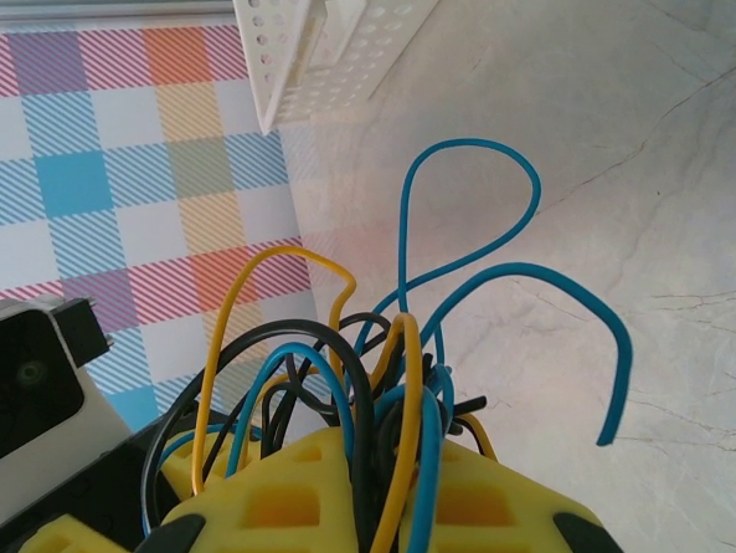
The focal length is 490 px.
real distance pixel x=232, y=398 to the white basket @ x=339, y=26	61.7 centimeters
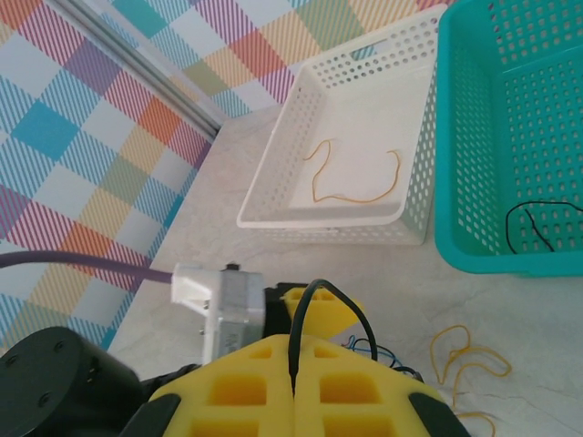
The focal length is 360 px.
real distance the white basket @ x=273, y=196 to pixel x=324, y=45	27.6 centimeters
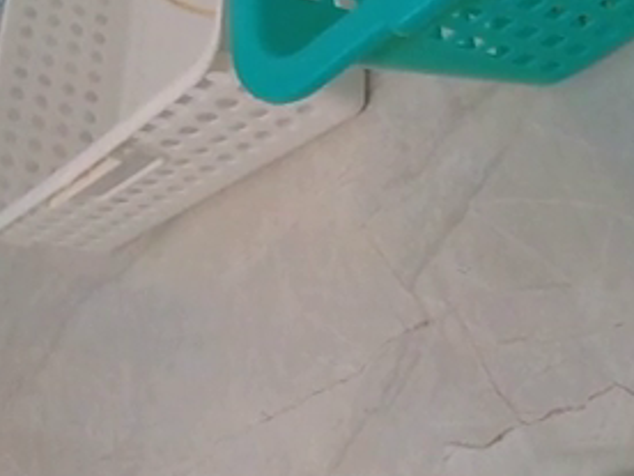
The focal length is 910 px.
real distance the table @ x=391, y=355 to the white basket @ x=93, y=102	32.0 centimeters
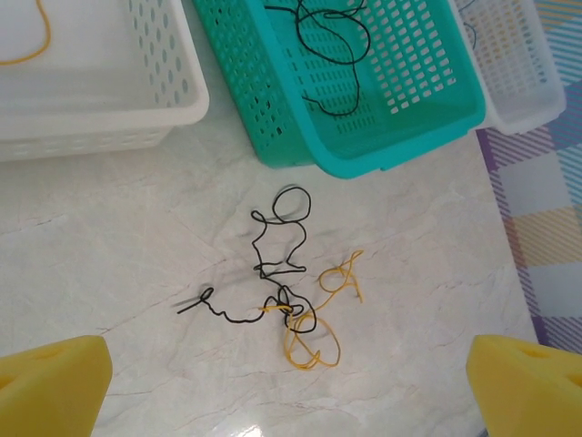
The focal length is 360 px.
real distance the pale marbled table @ x=108, y=246 to the teal plastic basket @ x=409, y=91	35.1 centimeters
